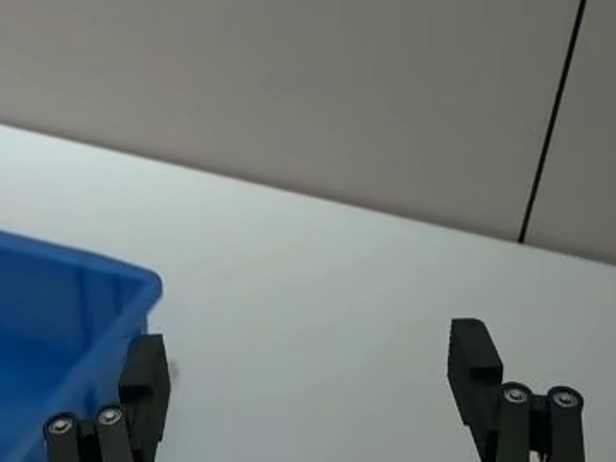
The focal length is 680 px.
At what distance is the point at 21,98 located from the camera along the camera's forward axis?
0.67 metres

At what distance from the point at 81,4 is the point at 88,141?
0.14m

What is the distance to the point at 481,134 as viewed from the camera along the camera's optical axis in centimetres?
54.7

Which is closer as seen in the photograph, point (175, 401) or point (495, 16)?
point (175, 401)

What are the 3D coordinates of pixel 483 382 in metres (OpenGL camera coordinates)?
(0.039, -0.033, -0.155)

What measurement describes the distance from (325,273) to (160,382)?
1.183 feet

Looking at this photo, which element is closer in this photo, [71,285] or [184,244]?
[71,285]

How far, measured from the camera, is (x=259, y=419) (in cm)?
39.6

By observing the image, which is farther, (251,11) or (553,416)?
(251,11)

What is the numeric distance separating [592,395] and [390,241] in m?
0.19

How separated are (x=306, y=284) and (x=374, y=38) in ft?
0.66

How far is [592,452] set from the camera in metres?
0.40

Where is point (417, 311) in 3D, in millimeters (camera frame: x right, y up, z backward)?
(77, -56, -487)

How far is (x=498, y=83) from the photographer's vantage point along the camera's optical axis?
520 mm

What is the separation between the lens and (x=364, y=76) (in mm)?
549

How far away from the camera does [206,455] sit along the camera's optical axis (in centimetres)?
37.1

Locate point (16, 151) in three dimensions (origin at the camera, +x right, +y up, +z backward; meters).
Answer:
(-0.281, 0.076, -0.638)

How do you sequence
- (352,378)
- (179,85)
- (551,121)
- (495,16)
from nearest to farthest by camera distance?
(352,378)
(495,16)
(551,121)
(179,85)

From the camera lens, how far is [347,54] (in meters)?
0.54

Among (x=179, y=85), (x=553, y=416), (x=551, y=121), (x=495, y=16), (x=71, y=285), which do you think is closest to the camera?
(x=553, y=416)

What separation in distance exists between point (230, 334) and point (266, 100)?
22.8 cm

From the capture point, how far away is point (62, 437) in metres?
0.14

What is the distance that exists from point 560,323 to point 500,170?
135 millimetres
